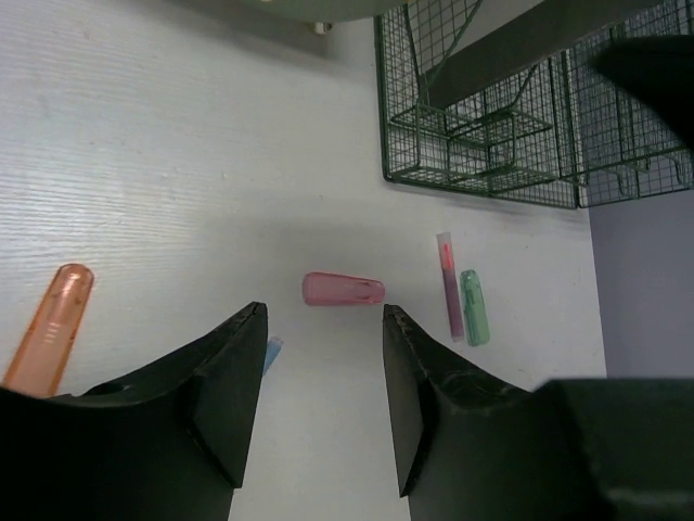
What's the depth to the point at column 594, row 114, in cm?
69.5 centimeters
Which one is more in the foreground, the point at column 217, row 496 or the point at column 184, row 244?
the point at column 217, row 496
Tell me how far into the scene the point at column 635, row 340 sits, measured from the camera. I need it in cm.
67.1 centimeters
